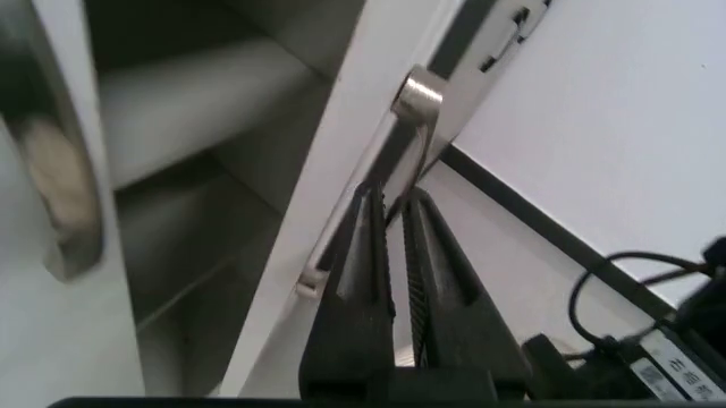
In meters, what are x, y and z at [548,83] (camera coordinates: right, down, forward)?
(0.458, -0.303, 0.891)

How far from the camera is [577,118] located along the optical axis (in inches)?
35.18

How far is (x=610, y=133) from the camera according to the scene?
0.870 metres

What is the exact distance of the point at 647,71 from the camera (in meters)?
0.898

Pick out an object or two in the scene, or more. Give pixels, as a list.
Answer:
- handle bar (419,96)

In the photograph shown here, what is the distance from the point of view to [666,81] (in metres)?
0.905

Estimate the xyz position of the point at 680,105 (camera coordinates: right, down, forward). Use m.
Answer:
(0.802, -0.255, 0.912)

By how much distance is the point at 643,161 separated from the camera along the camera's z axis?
88.8cm

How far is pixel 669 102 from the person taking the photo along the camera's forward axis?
3.026ft

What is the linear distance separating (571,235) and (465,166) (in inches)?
13.06

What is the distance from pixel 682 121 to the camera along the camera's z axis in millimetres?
907

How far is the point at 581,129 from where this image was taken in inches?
35.04
